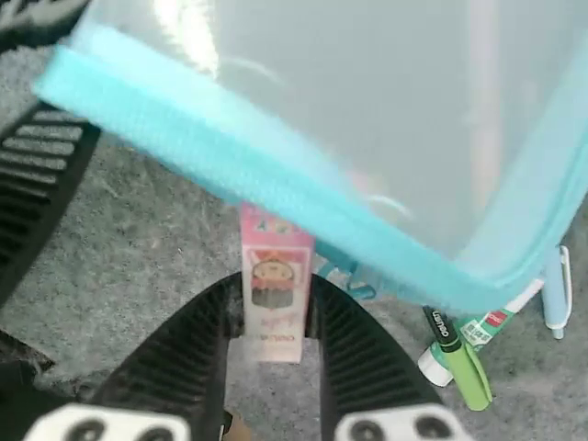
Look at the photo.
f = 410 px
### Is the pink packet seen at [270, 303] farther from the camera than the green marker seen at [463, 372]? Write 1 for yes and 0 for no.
0

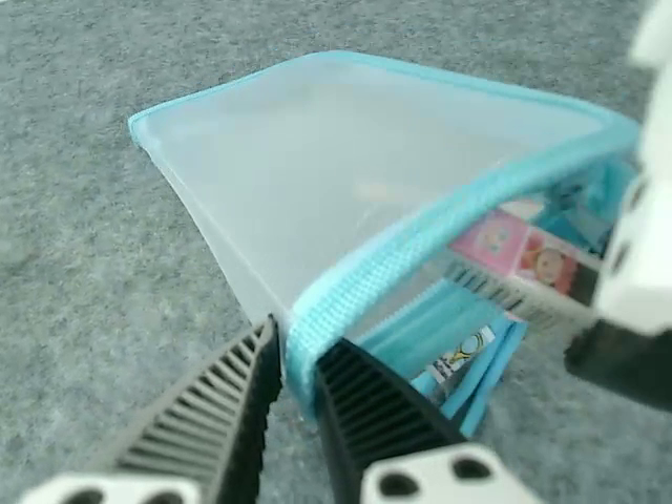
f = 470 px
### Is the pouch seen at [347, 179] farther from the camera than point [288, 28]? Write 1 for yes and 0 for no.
0

